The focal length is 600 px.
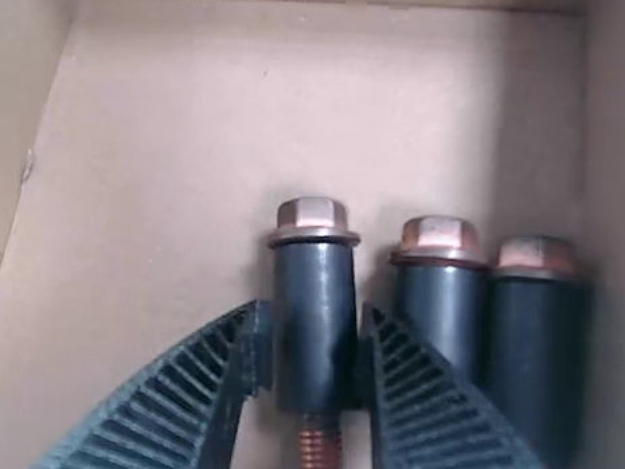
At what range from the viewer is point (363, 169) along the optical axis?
0.509 ft

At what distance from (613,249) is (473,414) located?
61 millimetres

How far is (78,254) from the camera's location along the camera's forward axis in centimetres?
15.9

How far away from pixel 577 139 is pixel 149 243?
0.368 ft

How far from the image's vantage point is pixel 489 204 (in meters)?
0.152

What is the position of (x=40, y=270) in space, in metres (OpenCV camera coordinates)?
(-0.072, 0.010, 0.161)

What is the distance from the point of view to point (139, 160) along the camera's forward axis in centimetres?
16.3

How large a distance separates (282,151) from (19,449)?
3.90 inches

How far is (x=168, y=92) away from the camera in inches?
6.63

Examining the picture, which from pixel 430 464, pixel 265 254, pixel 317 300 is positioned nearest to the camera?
pixel 430 464

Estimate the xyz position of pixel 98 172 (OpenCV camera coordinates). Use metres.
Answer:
(-0.058, -0.017, 0.164)

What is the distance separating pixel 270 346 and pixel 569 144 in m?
0.090

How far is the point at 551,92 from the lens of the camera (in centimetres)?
15.8

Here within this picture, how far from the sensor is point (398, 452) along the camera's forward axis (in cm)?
9.0

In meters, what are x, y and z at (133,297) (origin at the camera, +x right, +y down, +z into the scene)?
(-0.045, 0.016, 0.154)

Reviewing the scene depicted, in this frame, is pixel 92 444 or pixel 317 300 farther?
pixel 317 300

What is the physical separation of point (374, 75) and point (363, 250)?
0.048 meters

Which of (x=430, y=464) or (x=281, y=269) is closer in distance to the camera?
(x=430, y=464)

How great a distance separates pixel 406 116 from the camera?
159mm

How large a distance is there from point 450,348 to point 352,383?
23 mm

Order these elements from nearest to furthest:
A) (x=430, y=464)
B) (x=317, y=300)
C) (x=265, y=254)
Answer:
(x=430, y=464)
(x=317, y=300)
(x=265, y=254)

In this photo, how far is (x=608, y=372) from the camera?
0.430 feet

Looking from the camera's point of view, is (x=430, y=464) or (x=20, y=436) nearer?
(x=430, y=464)
